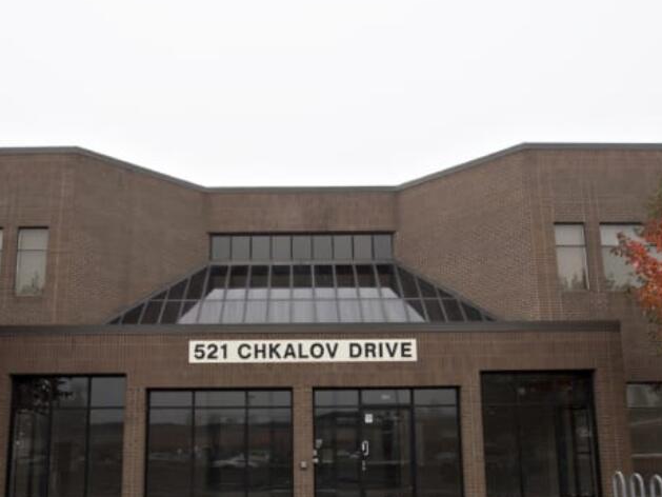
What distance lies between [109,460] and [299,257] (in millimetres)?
9844

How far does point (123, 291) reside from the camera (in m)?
20.4

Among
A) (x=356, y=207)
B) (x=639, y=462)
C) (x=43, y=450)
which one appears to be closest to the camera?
(x=43, y=450)

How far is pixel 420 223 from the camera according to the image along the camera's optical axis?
22.9 meters

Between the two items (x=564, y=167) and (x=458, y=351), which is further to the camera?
(x=564, y=167)

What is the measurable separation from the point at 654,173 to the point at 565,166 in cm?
267

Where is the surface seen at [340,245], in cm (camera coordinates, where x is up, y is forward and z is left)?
(5, 2359, -29)

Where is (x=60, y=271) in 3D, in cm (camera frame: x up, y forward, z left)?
(-66, 1933, 784)

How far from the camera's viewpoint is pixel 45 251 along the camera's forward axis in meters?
19.7

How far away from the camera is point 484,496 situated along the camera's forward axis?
15855mm

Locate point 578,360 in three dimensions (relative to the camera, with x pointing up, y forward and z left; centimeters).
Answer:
(-277, 1684, -600)

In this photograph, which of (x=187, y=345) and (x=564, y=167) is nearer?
(x=187, y=345)

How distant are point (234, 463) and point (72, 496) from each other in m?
3.96

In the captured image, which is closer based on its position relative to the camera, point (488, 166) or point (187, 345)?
point (187, 345)

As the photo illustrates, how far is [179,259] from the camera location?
72.7ft

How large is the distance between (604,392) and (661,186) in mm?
5557

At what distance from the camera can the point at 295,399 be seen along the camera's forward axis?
52.9 ft

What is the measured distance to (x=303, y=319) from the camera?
60.1 feet

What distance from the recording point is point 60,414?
1609cm

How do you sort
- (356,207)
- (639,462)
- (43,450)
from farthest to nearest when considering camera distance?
(356,207), (639,462), (43,450)

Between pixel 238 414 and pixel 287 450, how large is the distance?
148cm

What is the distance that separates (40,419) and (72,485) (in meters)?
1.82

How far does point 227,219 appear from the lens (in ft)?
76.9
